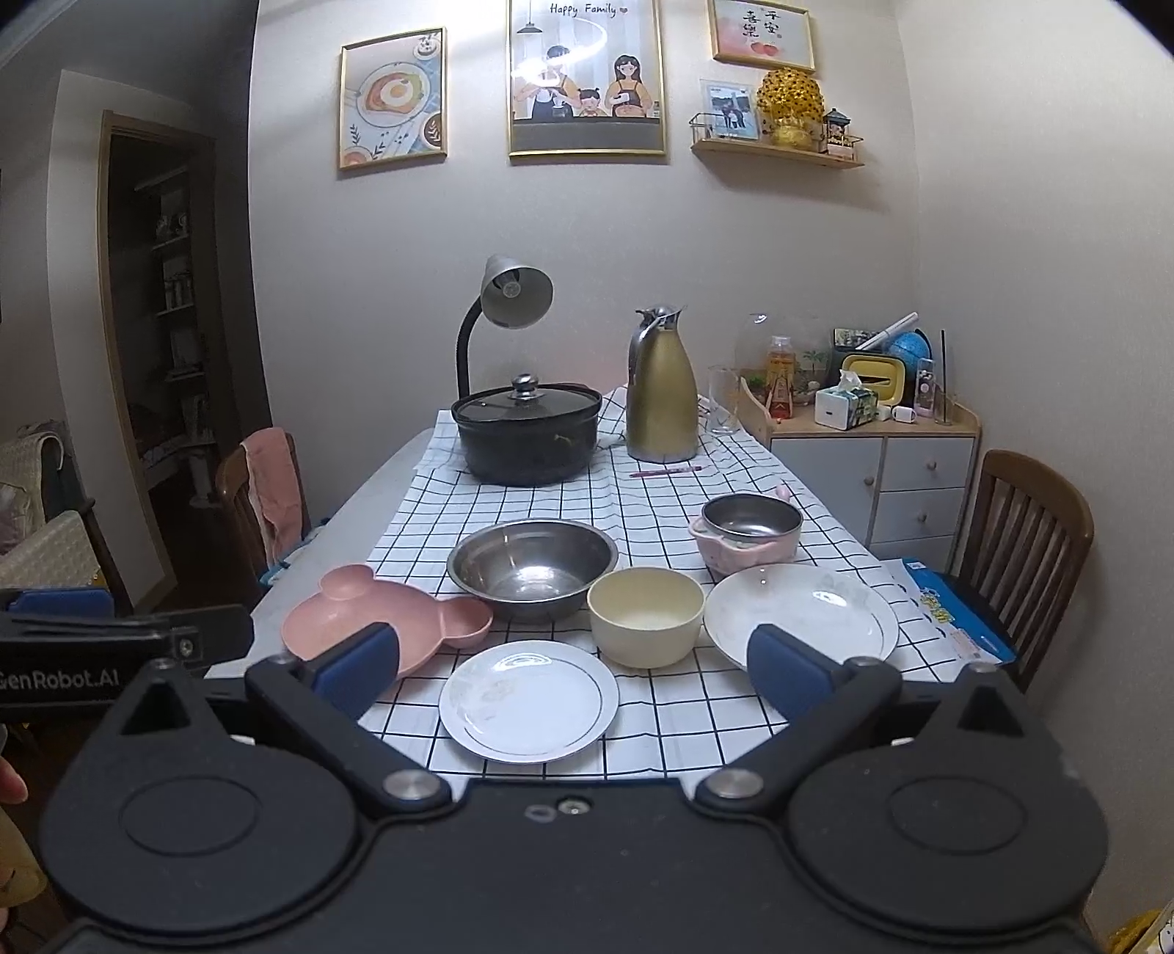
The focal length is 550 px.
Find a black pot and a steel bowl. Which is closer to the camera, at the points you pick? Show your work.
Black pot: pixel (523, 435), depth ≈ 87.3 cm
Steel bowl: pixel (743, 514), depth ≈ 67.0 cm
Compare the depths: 67.0 < 87.3
Closer to the camera: steel bowl
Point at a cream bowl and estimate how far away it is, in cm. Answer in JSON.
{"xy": [646, 610], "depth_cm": 55.4}
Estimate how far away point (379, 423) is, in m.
1.406
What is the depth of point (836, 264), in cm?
124.2
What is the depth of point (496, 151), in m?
1.136
